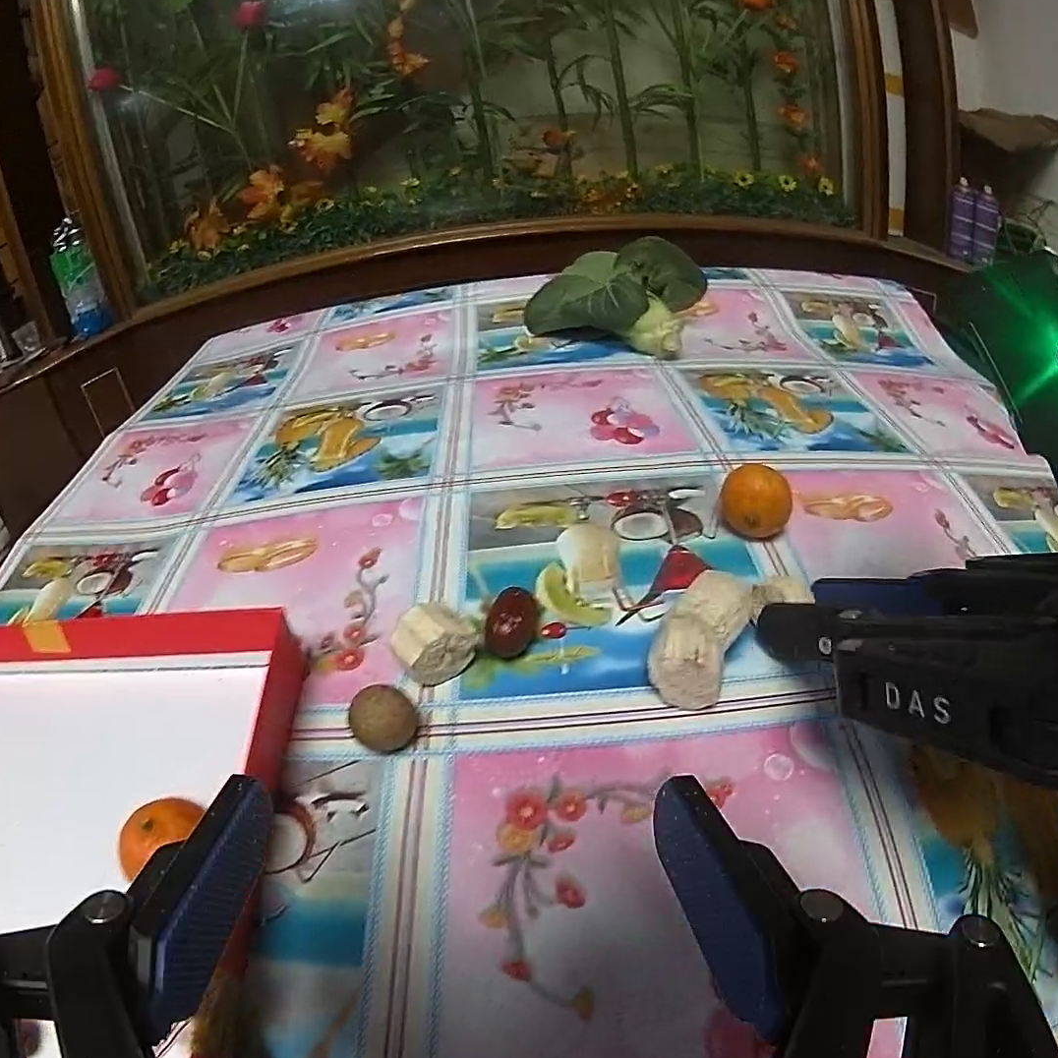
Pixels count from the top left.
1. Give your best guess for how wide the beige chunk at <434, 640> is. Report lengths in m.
My estimate is 0.028 m.
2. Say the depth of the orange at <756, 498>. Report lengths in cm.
Maybe 22.5 cm.
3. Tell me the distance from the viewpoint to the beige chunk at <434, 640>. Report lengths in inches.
It's 7.8 in away.
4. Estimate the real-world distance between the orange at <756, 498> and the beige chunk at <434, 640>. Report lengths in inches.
Just about 5.7 in.
